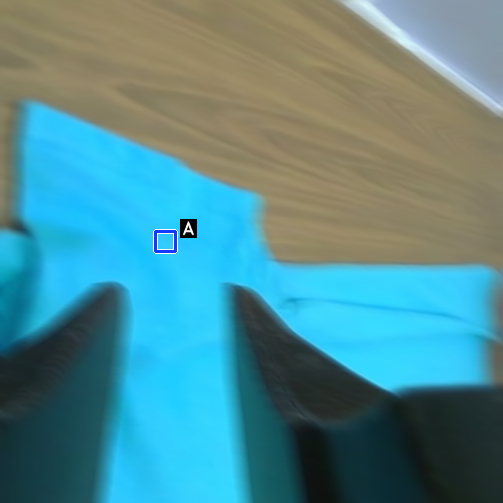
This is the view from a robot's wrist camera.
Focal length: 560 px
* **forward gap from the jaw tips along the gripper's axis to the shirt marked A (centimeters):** 11.0
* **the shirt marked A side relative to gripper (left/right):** left
